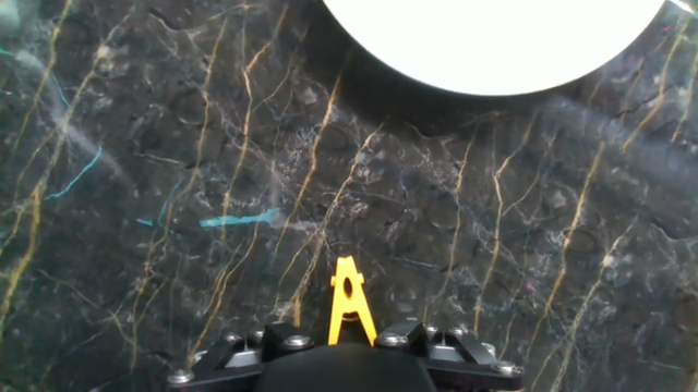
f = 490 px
Q1. what is distance of the clamp near (348, 298) to the camera
Answer in centimeters. Reply in plain English.
A1. The z-distance from the camera to the clamp near (348, 298) is 26.3 cm.

Q2. Check whether the distance from the camera to the point at (510, 132) is below 10 cm.
A2. no

Q3. Length of the straight line joining the clamp near (348, 298) and the point at (681, 242), in centimeters? Reply in plain English.
A3. Between the clamp near (348, 298) and the point at (681, 242), the distance is 18.9 cm.

Q4. How far off is the point at (681, 242) from whoever took this picture, in centimeters? Reply in plain English.
A4. From the viewpoint of this photo, the point at (681, 242) is 27.7 cm away.

Q5. What's the range from the camera to the point at (105, 363), in centimeters? Reply in plain English.
A5. By my estimate, the point at (105, 363) is 26.4 cm from the camera.

Q6. From the point at (105, 363), how far is the point at (341, 162), in centimeters? Reply in plain English.
A6. The real-world distance between the point at (105, 363) and the point at (341, 162) is approximately 16.6 cm.

